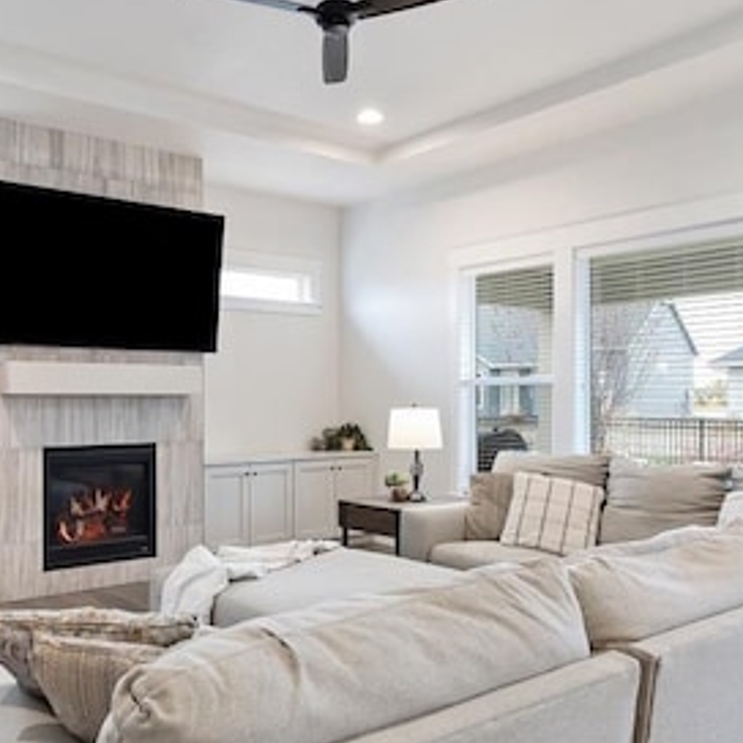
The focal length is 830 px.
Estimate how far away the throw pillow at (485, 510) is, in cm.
450.4
